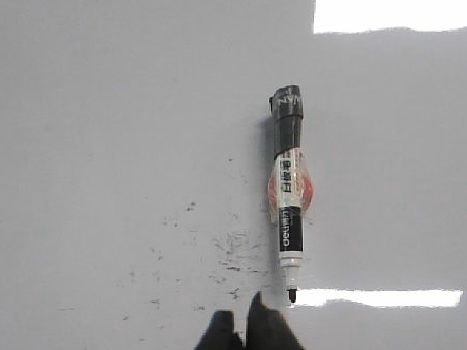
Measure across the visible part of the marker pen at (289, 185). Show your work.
Actual size ~ 13.5 cm
Opposite edges: (289, 85), (289, 300)
Apparent size = 300 - 85 = 215 px
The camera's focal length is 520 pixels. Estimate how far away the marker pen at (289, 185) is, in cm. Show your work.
Distance from the camera = focal length * actual size / apparent size = 520 * 13.5 / 215 = 32.7 cm
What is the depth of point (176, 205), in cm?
34.5
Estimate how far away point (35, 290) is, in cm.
33.5
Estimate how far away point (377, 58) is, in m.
0.36
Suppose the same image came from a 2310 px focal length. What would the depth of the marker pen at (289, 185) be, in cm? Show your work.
Distance from the camera = focal length * actual size / apparent size = 2310 * 13.5 / 215 = 145.0 cm
